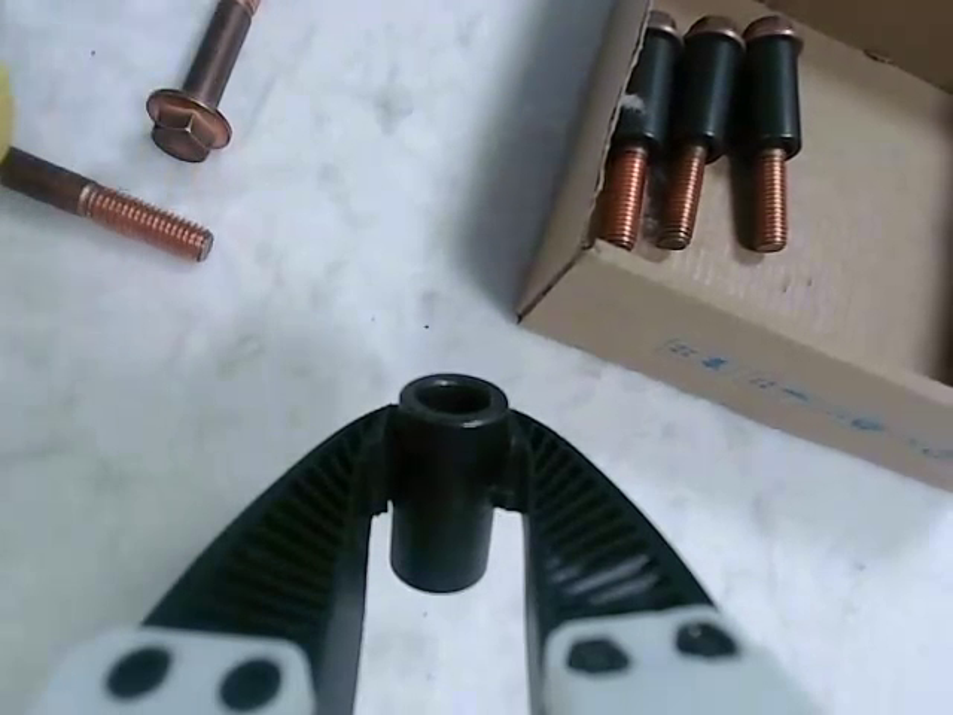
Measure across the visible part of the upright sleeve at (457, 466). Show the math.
Real size: about 4.2 cm
Opposite edges: (457, 374), (457, 592)
Apparent size = 592 - 374 = 218 px
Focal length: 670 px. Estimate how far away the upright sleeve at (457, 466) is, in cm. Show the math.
Depth = focal length * real size / apparent size = 670 * 4.2 / 218 = 12.9 cm
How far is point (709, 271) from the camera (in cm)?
20.2
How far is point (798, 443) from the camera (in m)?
0.194
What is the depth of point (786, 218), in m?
0.203
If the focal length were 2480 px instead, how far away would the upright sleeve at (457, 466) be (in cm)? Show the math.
Depth = focal length * real size / apparent size = 2480 * 4.2 / 218 = 47.8 cm
